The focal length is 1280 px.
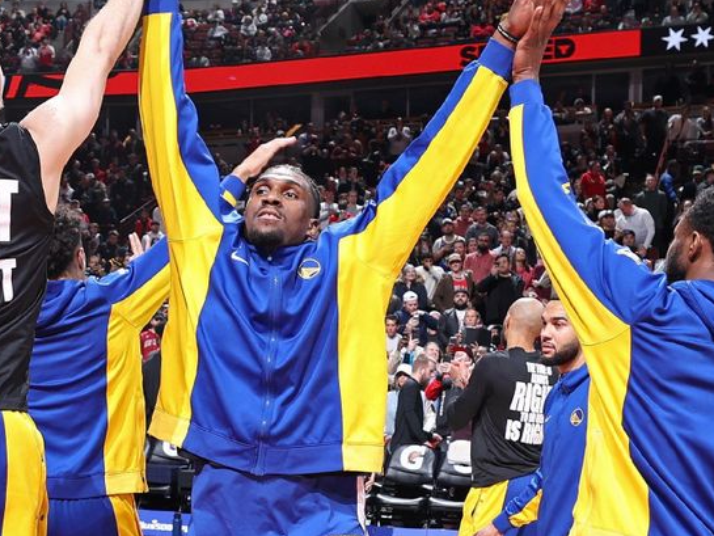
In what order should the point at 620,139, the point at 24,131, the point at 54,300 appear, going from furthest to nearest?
the point at 620,139
the point at 54,300
the point at 24,131

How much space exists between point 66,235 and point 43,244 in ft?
5.95

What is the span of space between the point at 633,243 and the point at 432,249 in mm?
3295

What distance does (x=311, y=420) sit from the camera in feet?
12.2

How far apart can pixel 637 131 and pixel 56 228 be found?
17277 millimetres

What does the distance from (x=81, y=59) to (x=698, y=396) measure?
1.82 m

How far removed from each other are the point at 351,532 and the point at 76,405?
1.47 m

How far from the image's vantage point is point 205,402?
3.79m

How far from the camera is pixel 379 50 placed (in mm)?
28238

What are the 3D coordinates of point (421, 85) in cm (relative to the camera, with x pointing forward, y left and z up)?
(3052, -153, 435)

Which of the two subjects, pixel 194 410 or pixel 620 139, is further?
pixel 620 139

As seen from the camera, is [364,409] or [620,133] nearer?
[364,409]

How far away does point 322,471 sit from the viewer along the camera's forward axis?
3.68 metres

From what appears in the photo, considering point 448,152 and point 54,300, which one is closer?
point 448,152

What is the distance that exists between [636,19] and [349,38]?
7788mm

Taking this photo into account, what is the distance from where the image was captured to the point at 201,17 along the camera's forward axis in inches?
1277

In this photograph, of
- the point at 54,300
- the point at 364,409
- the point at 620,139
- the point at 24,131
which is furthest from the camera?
the point at 620,139

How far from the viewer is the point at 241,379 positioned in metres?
3.77

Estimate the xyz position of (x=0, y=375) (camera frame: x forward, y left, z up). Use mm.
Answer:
(3035, 854, -258)

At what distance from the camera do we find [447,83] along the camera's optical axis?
29089mm

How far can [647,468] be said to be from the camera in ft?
10.8

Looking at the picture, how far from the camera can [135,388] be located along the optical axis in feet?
15.9

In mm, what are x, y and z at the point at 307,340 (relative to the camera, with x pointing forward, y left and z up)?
(3768, 147, -212)
